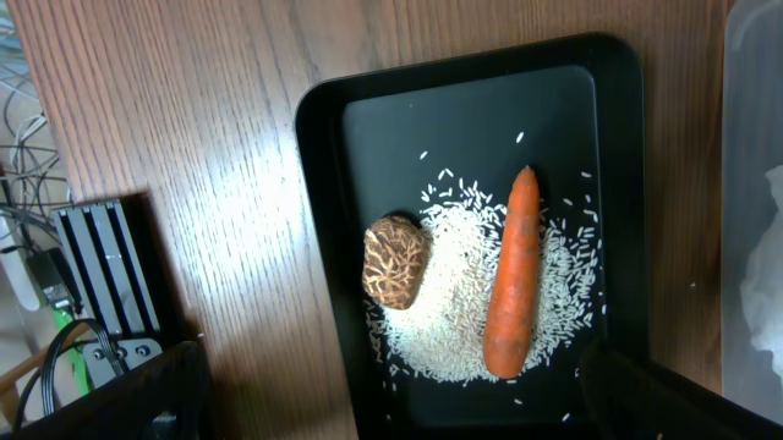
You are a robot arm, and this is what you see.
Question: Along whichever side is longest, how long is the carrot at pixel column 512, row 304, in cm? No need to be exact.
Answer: about 13 cm

